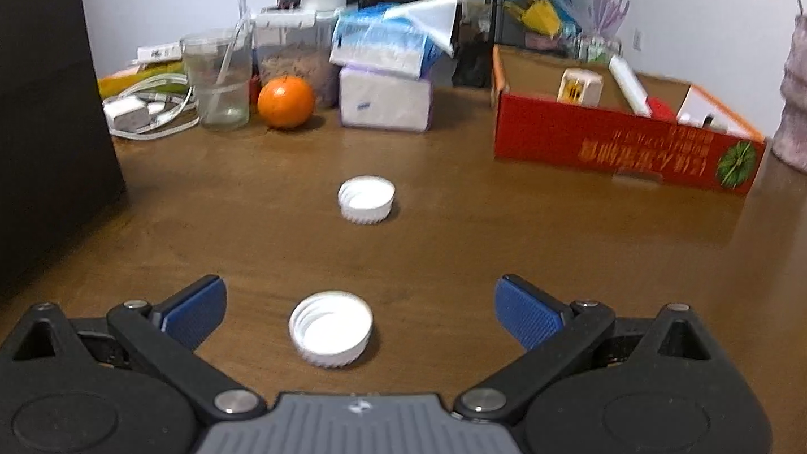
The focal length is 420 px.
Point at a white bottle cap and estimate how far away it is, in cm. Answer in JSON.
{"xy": [330, 328], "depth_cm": 20.5}
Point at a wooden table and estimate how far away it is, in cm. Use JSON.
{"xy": [250, 227], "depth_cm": 30.9}
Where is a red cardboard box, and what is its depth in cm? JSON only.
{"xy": [613, 142], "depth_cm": 36.0}
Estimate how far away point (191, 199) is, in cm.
34.1
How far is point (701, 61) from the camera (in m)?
1.06
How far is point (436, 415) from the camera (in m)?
0.06
